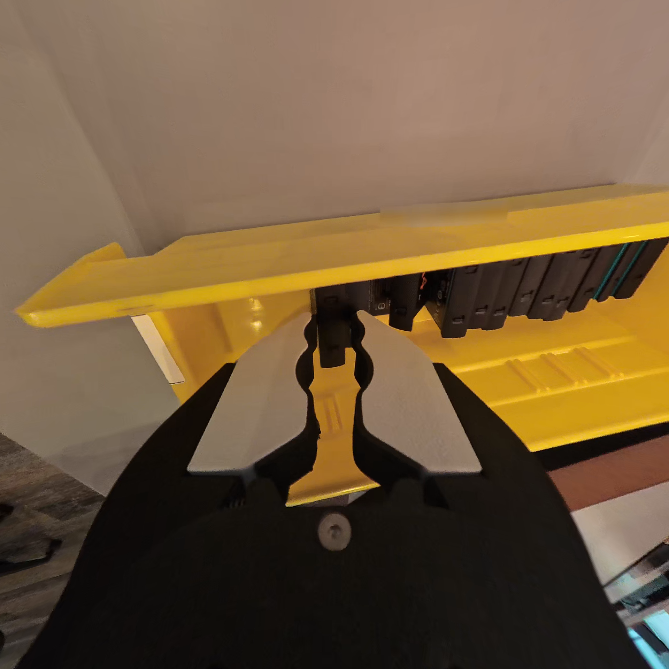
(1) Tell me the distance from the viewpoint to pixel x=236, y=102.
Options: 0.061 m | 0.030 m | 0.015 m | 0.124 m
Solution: 0.124 m
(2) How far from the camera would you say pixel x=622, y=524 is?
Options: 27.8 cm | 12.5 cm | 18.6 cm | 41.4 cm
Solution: 27.8 cm
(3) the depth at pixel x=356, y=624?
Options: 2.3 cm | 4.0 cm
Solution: 4.0 cm
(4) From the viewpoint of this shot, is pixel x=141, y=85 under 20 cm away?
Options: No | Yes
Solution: Yes
